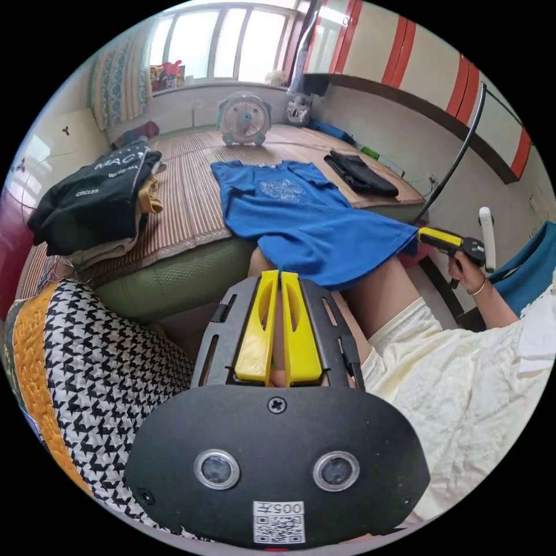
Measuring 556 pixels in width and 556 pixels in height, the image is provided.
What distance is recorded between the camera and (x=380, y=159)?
124.5 centimetres

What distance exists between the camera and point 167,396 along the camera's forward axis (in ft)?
1.063

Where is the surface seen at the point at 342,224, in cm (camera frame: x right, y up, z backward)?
(16.4, 14.9, -39.4)

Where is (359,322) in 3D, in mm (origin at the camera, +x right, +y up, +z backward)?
(212, -110, -396)

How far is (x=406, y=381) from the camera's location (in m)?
0.219

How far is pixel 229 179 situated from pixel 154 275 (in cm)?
42.6

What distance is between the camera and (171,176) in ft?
1.691

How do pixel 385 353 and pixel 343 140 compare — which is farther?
pixel 343 140

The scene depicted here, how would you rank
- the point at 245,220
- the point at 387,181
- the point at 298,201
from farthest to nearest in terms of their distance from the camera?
1. the point at 387,181
2. the point at 298,201
3. the point at 245,220

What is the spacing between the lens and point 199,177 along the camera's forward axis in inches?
20.25

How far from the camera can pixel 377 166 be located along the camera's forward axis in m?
1.016

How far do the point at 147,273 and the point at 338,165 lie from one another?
3.231 feet

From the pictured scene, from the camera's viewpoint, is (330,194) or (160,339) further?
(330,194)

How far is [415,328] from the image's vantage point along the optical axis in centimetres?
30.0

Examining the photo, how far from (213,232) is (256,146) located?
78.4 cm

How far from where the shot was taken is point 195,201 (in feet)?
1.449

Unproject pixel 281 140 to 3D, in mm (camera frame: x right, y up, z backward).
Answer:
(14, 1026, -928)

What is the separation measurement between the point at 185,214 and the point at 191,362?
61.9 centimetres

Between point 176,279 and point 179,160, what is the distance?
0.732 metres

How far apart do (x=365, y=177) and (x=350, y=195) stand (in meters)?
0.192

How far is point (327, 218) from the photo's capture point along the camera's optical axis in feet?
1.439

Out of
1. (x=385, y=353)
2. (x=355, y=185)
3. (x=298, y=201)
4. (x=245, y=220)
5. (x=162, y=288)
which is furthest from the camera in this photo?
(x=355, y=185)

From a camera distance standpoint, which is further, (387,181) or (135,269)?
(387,181)
